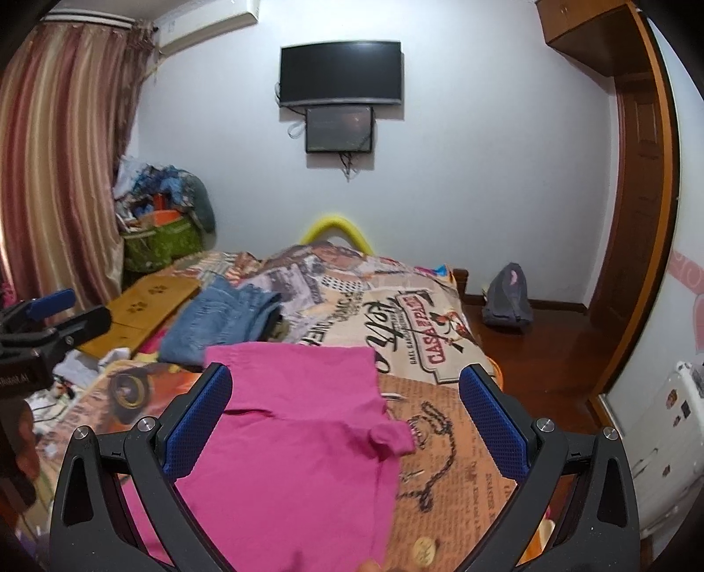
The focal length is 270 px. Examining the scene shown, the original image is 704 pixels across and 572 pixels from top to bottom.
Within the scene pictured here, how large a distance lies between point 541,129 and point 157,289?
230.3 cm

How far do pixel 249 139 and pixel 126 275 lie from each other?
129.2 cm

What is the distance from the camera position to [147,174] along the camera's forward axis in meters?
1.468

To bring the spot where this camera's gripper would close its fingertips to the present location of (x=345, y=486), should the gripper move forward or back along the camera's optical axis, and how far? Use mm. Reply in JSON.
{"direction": "forward", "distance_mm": 113}

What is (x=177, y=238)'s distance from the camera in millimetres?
1539

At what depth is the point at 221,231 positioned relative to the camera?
1810 mm

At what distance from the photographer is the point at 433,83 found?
1.204m

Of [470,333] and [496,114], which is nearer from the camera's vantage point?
[470,333]

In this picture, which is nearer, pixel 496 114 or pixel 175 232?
pixel 496 114

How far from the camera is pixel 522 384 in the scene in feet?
3.601

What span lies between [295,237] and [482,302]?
1381 mm

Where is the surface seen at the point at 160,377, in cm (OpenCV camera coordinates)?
(-36.3, 16.9, 42.8)

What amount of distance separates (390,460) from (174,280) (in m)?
1.055

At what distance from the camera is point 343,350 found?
503 millimetres

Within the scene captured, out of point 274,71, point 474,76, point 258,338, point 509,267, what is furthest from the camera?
point 509,267

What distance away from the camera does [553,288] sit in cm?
165.7

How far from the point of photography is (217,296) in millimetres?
628

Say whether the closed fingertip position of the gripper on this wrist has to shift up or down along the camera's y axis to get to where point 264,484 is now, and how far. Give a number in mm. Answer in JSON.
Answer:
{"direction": "down", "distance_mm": 171}

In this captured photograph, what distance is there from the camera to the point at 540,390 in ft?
3.421

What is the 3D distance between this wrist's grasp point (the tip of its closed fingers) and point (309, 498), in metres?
0.206

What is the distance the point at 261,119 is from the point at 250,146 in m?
0.196

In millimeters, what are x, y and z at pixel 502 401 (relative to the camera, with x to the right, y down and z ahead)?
(57, 40, 81)

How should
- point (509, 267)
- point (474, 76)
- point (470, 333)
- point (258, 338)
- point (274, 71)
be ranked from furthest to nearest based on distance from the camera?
1. point (509, 267)
2. point (274, 71)
3. point (474, 76)
4. point (470, 333)
5. point (258, 338)

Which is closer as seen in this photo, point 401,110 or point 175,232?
point 401,110

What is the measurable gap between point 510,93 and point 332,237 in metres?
1.555

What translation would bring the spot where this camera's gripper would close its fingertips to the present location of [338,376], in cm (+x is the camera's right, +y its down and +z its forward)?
(-1.2, 11.0, 32.2)

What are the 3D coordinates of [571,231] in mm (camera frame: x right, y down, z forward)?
(1661, -442, 1436)
